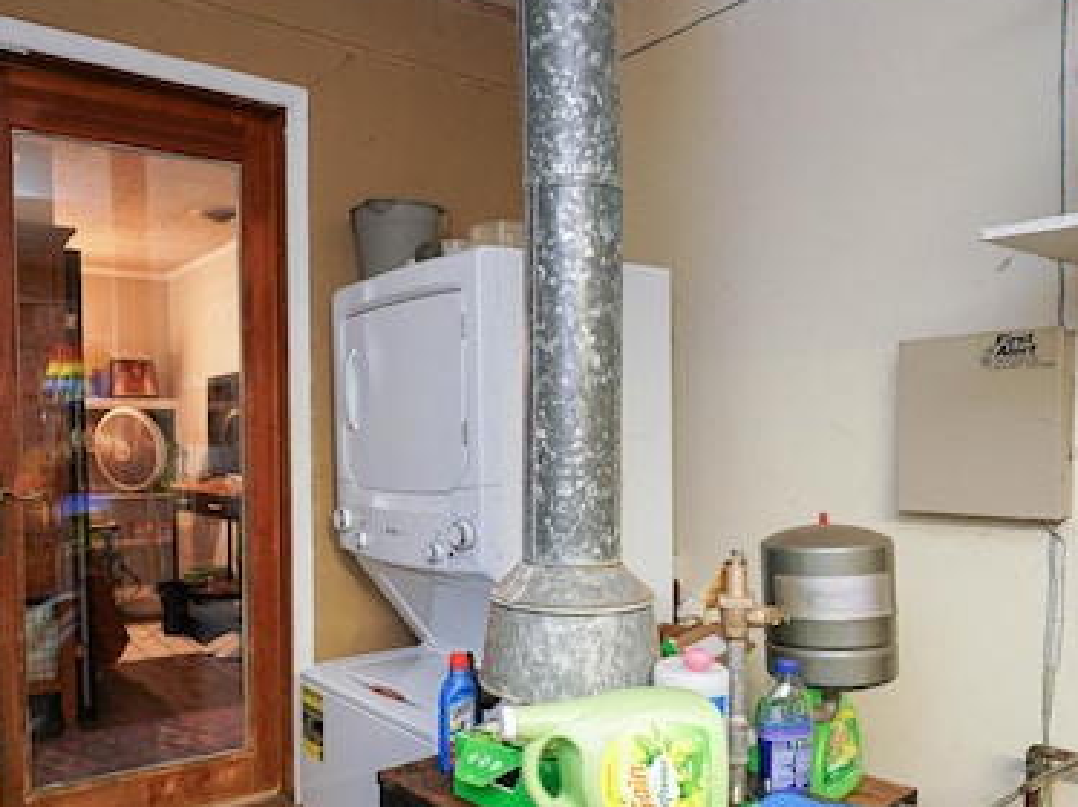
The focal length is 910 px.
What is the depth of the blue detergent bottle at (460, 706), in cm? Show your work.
Edge pixels: (451, 651), (450, 777)
Real size ~ 21.9 cm
Size in pixels = sqrt((451 - 450)**2 + (777 - 651)**2) = 126 px
Distance = focal length * real size / size in pixels = 910 * 21.9 / 126 = 158.2 cm
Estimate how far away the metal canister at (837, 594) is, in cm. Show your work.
Edge pixels: (824, 518), (824, 690)
Real size ~ 26.8 cm
Size in pixels = 690 - 518 = 172 px
Distance = focal length * real size / size in pixels = 910 * 26.8 / 172 = 141.8 cm
